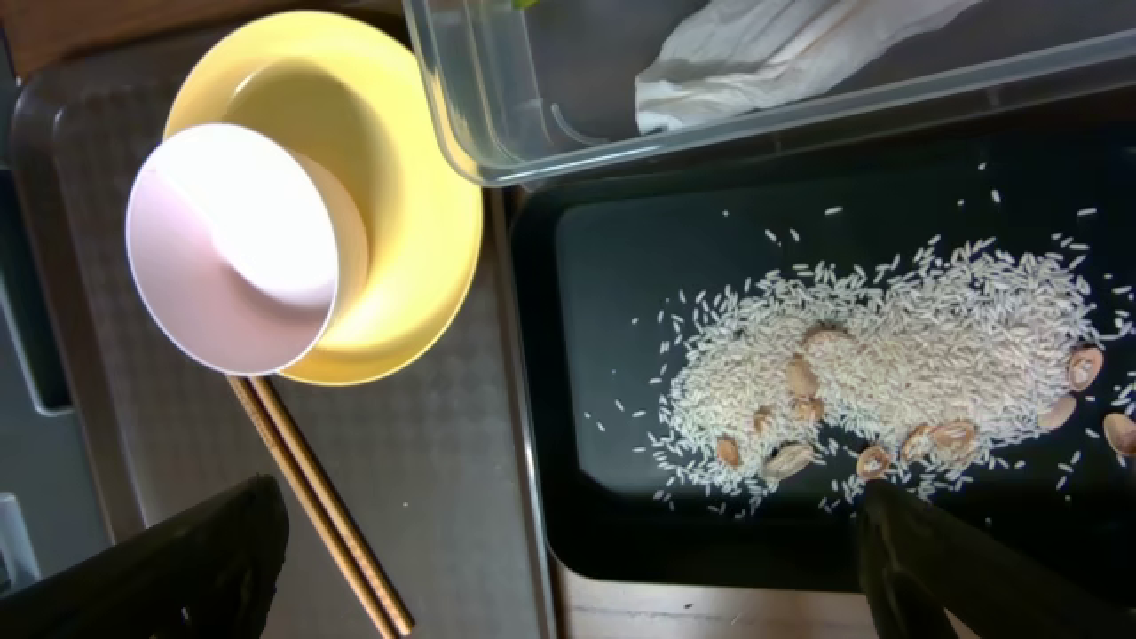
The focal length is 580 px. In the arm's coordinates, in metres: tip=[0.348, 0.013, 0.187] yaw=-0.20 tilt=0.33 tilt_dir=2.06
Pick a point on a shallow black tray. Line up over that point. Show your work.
Shallow black tray: pixel (625, 240)
Spot straight below the gripper: (649, 320)
Offset right in the image ≈ -0.012 m
Offset up in the image ≈ 0.038 m
Image right, in the arm's axes = (cos(yaw), sin(yaw)) = (cos(-0.20), sin(-0.20)) = (0.980, -0.199)
Image up, in the arm's axes = (-sin(yaw), cos(yaw)) = (0.199, 0.980)
Move = offset right × image right + offset up × image up = -0.012 × (0.980, -0.199) + 0.038 × (0.199, 0.980) = (-0.004, 0.040) m
Goal = tip + move = (0.348, 0.013) + (-0.004, 0.040) = (0.344, 0.053) m
Length of the move = √((-0.004)² + 0.040²) = 0.040 m
Lined up before moving (within 0.02 m)? 0.040 ≥ 0.02, so no
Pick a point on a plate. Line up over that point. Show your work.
Plate: pixel (309, 78)
Spot straight below the gripper: (649, 320)
Offset right in the image ≈ -0.178 m
Offset up in the image ≈ 0.120 m
Image right, in the arm's axes = (cos(yaw), sin(yaw)) = (cos(-0.20), sin(-0.20)) = (0.980, -0.199)
Image up, in the arm's axes = (-sin(yaw), cos(yaw)) = (0.199, 0.980)
Move = offset right × image right + offset up × image up = -0.178 × (0.980, -0.199) + 0.120 × (0.199, 0.980) = (-0.151, 0.153) m
Goal = tip + move = (0.348, 0.013) + (-0.151, 0.153) = (0.197, 0.166) m
Length of the move = √((-0.151)² + 0.153²) = 0.215 m
Lined up before moving (within 0.02 m)? 0.215 ≥ 0.02, so no
